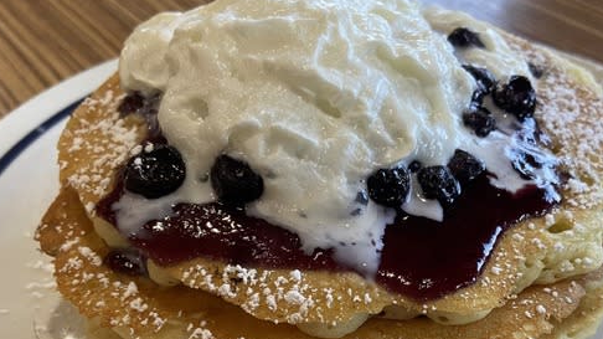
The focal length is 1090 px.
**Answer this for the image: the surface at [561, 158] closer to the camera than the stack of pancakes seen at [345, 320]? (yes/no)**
no

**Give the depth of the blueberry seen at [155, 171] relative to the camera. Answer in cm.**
25.0 cm

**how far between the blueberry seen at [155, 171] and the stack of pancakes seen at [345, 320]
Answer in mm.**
56 mm

